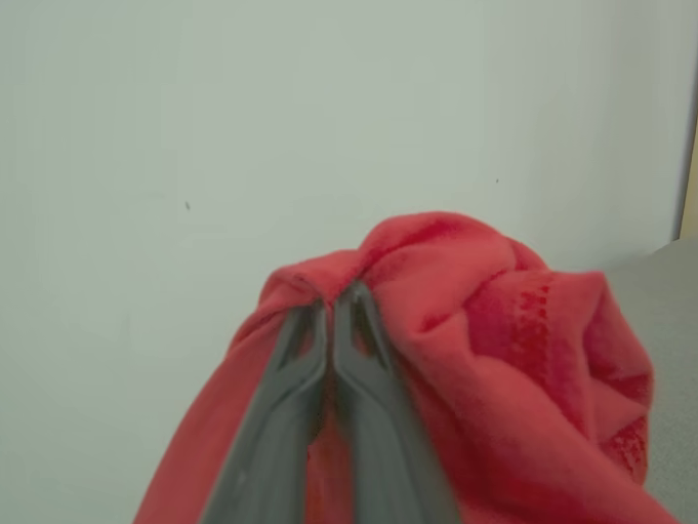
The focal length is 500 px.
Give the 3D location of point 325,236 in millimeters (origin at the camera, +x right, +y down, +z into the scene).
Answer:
(-31, -33, 654)

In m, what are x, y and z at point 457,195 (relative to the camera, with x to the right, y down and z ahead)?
(0.174, -0.106, 0.805)

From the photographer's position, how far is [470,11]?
73.6 centimetres

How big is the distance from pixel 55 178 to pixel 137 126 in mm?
93

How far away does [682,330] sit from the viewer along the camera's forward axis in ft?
2.425

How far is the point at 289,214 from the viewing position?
613 millimetres

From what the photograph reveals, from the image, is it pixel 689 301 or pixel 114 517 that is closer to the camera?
pixel 114 517

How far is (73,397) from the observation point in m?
0.485

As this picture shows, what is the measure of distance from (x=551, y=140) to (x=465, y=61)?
282 millimetres

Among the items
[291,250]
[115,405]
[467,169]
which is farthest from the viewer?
[467,169]

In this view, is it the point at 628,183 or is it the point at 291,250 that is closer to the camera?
the point at 291,250

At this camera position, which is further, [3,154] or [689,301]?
[689,301]

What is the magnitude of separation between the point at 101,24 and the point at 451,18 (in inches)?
18.87

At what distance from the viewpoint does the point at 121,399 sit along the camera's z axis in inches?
20.44

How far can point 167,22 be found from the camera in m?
0.478

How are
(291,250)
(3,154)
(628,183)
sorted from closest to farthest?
(3,154)
(291,250)
(628,183)

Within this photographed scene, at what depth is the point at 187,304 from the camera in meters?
0.549

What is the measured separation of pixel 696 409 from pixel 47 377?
698mm

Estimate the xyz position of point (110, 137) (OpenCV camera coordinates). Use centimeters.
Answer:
(-23.0, -12.0, 46.6)

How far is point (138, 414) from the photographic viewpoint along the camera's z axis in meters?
0.535

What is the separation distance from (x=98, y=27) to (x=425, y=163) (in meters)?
0.464

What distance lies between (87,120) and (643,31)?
1131 millimetres

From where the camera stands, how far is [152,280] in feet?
1.700
